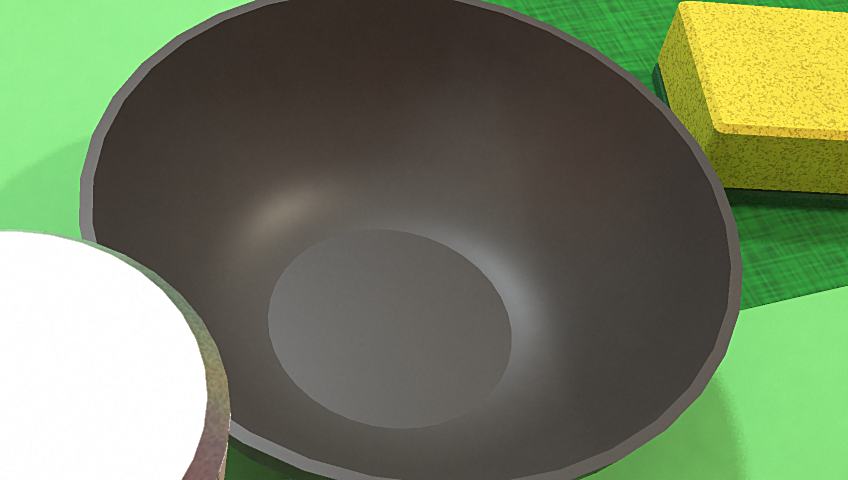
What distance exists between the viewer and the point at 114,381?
22.2 centimetres

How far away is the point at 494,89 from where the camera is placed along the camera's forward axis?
0.394m

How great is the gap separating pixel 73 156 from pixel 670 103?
0.602ft

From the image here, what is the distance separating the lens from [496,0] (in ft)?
1.546

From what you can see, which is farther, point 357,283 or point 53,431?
point 357,283

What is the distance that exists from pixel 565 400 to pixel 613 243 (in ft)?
0.159

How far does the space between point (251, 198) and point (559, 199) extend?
0.281 feet

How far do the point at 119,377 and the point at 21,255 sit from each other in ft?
0.098

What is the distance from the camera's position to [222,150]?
375 mm

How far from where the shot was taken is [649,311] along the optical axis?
35.9cm

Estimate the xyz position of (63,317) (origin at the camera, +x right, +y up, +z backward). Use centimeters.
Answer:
(-5.9, -1.3, -22.8)

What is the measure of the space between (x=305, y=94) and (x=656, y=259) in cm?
10.7

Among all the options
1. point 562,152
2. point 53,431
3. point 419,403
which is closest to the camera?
point 53,431

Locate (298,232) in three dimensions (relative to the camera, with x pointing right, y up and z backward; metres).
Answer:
(-0.035, 0.002, -0.385)

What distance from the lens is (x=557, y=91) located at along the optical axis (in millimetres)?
388

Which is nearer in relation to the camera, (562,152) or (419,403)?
(419,403)

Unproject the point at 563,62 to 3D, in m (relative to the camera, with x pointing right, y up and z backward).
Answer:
(0.039, 0.049, -0.384)

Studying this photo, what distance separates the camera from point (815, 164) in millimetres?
415

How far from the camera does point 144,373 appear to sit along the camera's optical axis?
0.224m

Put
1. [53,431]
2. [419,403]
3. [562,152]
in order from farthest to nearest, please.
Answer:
[562,152] → [419,403] → [53,431]

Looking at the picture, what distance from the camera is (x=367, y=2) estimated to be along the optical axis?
1.257ft
